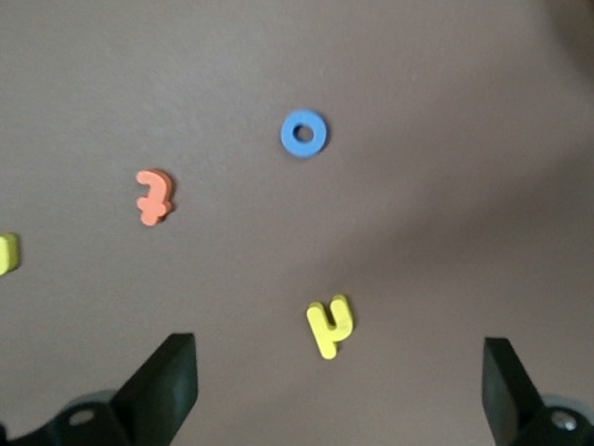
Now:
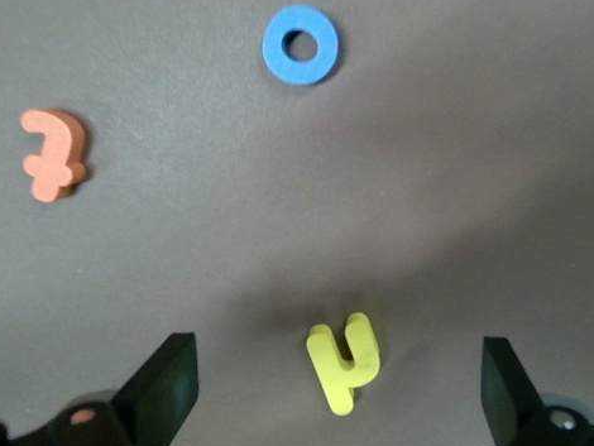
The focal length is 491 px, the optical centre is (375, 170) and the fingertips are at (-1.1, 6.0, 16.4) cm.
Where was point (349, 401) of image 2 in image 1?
[333, 349]
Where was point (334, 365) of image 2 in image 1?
[323, 327]
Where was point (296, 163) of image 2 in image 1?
[300, 202]
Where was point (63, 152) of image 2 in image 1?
[161, 195]
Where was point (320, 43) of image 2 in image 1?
[315, 132]
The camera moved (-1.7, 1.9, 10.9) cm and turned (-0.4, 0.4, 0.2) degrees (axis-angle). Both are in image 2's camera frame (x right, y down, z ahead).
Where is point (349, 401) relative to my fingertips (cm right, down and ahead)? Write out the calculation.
In image 1: (333, 349)
Lens distortion: small
Corrected for the turn = (333, 349) rotated by (0.4, -0.4, -0.2) degrees = (330, 345)
Shift in y = 345 - 401 = -56 px
Pixels from centre = 345 - 170 = 175 px
Depth = (focal length · move down - pixels from centre · move ahead) / shift = (491 · 1.9 - 175 · 10.9) / (-56) = (932.9 - 1907.5) / (-56) = -974.6 / (-56) = 17.4 cm
Right of the camera = (x - centre x) · depth / focal length = (349 - 375) · 17.4 / 491 = -0.9 cm
Down from the camera = (y - centre y) · depth / focal length = (401 - 170) · 17.4 / 491 = 8.2 cm
From the fingertips = (right, down, depth) - fingertips = (-0.9, 8.2, 17.4) - (-1.1, 6.0, 16.4) = (0.2, 2.2, 1.0) cm
Between the fingers? no
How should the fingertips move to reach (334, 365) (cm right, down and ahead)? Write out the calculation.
In image 1: (323, 327)
Lens distortion: small
Corrected for the turn = (323, 327) rotated by (0.4, -0.4, -0.2) degrees = (320, 324)
Shift in y = 324 - 365 = -41 px
Pixels from centre = 324 - 170 = 154 px
Depth = (focal length · move down - pixels from centre · move ahead) / shift = (491 · 1.9 - 154 · 10.9) / (-41) = (932.9 - 1678.6) / (-41) = -745.7 / (-41) = 18.2 cm
Right of the camera = (x - centre x) · depth / focal length = (334 - 375) · 18.2 / 491 = -1.5 cm
Down from the camera = (y - centre y) · depth / focal length = (365 - 170) · 18.2 / 491 = 7.2 cm
From the fingertips = (right, down, depth) - fingertips = (-1.5, 7.2, 18.2) - (-1.1, 6.0, 16.4) = (-0.4, 1.2, 1.8) cm
Between the fingers? no
